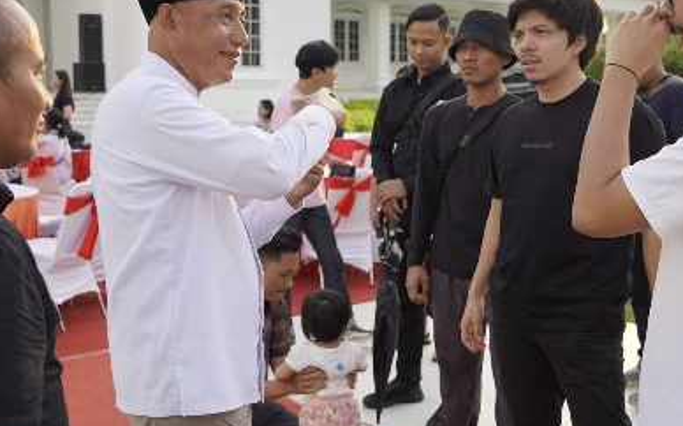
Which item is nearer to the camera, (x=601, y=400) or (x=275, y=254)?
(x=601, y=400)

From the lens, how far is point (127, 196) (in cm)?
213

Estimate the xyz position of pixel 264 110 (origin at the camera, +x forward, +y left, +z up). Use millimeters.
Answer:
(12563, 1151, 1547)

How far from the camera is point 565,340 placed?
8.54 feet

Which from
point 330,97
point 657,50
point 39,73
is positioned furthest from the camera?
point 330,97

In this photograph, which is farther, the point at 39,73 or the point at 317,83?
the point at 317,83

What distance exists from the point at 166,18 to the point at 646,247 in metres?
1.58

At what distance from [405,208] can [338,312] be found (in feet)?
4.70

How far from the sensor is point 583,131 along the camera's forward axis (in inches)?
104

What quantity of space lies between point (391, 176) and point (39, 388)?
152 inches

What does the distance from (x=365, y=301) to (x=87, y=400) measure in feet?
10.4

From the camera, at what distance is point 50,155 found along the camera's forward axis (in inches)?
337

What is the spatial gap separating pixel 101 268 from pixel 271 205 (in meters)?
4.90

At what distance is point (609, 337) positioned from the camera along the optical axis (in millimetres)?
2621

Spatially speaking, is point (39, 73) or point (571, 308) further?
point (571, 308)

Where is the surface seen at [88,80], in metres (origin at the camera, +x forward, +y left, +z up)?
(17.49, 5.30, 2.79)

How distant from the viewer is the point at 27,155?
58.7 inches

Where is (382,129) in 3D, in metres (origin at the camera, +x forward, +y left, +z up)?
(5.05, -0.25, 0.50)

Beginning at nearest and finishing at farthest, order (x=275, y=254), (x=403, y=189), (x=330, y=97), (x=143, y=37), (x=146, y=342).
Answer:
(x=146, y=342) → (x=330, y=97) → (x=275, y=254) → (x=403, y=189) → (x=143, y=37)

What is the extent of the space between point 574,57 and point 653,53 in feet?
3.51

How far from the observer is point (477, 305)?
125 inches

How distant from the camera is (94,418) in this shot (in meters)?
4.62

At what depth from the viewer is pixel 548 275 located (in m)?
2.64
